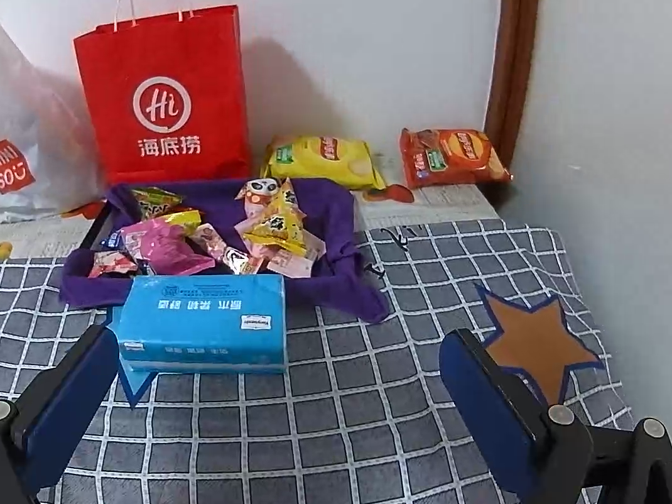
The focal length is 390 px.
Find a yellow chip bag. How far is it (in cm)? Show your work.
Pixel: (343, 162)
Opposite edges: (268, 152), (374, 167)
Apparent size = sqrt((374 - 268)^2 + (167 - 152)^2) = 107 px
Real size: about 16.9 cm
Depth = focal length * real size / apparent size = 390 * 16.9 / 107 = 61.6 cm
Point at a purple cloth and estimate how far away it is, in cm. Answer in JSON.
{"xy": [336, 284], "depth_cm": 39.4}
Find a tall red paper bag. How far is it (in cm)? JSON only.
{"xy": [162, 80], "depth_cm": 48.3}
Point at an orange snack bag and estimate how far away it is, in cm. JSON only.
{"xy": [437, 156], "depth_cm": 60.2}
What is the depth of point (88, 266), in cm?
44.4
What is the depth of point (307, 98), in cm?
64.5
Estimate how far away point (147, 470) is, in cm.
26.1
